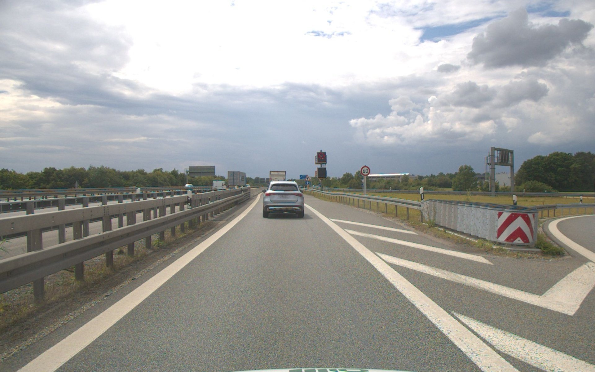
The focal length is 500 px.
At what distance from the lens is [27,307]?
6261 mm

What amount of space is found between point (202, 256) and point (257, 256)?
3.88ft

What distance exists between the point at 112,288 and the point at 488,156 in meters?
79.0

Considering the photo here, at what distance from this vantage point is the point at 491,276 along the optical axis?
853 cm

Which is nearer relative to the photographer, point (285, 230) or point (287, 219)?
point (285, 230)

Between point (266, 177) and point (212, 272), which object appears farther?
point (266, 177)

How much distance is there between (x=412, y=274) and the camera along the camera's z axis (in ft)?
28.3

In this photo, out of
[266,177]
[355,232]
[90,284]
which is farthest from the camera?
[266,177]

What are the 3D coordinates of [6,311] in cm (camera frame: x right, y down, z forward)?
(-359, 148, 608)

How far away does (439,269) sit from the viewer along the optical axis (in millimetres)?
9151

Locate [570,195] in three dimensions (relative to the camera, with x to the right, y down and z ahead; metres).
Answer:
(40.50, 1.81, 75.40)

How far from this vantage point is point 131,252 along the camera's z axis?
10651mm

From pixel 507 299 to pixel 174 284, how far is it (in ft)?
16.0

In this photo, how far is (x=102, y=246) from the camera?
800cm

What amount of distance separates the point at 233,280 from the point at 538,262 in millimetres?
6379

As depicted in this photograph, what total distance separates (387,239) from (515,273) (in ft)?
18.0

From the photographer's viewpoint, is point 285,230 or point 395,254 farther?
point 285,230

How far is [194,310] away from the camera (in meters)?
6.22

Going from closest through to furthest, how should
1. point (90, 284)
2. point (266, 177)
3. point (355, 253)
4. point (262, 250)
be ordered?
point (90, 284)
point (355, 253)
point (262, 250)
point (266, 177)

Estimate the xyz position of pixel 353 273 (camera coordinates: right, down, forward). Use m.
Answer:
(0.88, 1.50, 8.71)

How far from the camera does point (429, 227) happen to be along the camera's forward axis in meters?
17.8

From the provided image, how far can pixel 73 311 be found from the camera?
6247 mm

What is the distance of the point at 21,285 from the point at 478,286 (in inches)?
244
